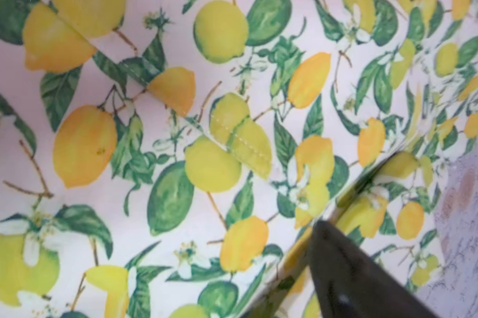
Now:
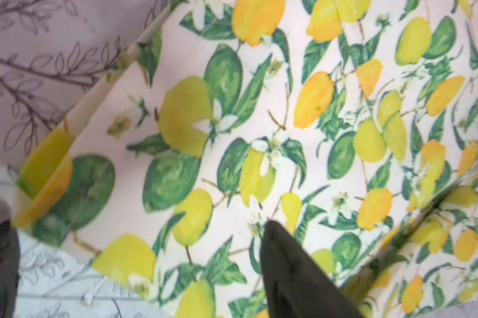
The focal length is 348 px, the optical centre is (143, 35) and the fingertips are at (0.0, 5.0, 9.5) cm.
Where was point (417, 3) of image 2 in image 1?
out of view
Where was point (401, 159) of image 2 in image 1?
[266, 174]
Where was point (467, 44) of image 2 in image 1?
[314, 13]
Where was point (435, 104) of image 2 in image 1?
[302, 92]
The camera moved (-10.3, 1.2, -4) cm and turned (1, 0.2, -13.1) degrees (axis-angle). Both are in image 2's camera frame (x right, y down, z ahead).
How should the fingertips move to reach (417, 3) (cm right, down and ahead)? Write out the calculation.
Match in image 1: out of view, so can't triangulate
Estimated depth ≈ 16.4 cm
Right of the camera = (x − centre x) × depth / focal length = (417 − 143) × 16.4 / 348 = 12.9 cm
Down from the camera = (y − centre y) × depth / focal length = (3 − 35) × 16.4 / 348 = -1.5 cm
From the fingertips = (right, down, depth) − fingertips = (12.9, -1.5, 16.4) − (0.0, 5.0, 9.5) = (12.9, -6.5, 6.9) cm
Between the fingers? no
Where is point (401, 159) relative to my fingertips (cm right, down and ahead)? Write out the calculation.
Match in image 1: (266, 174)
Lens distortion: small
With the camera's turn undone = (266, 174) rotated by (-1, -0.2, 13.1) degrees = (230, 205)
Parallax in x = 230 − 401 = -171 px
Pixels from centre = 230 − 143 = 87 px
Depth = (focal length × move right − pixels from centre × move ahead) / parallax = (348 × (-10.3) − 87 × (-4)) / (-171) = (-3584.4 − (-348)) / (-171) = -3236.4 / (-171) = 18.9 cm
Right of the camera ≈ 14.1 cm
Down from the camera ≈ 6.3 cm
From the fingertips = (right, down, depth) − fingertips = (14.1, 6.3, 18.9) − (0.0, 5.0, 9.5) = (14.1, 1.3, 9.4) cm
Between the fingers? no
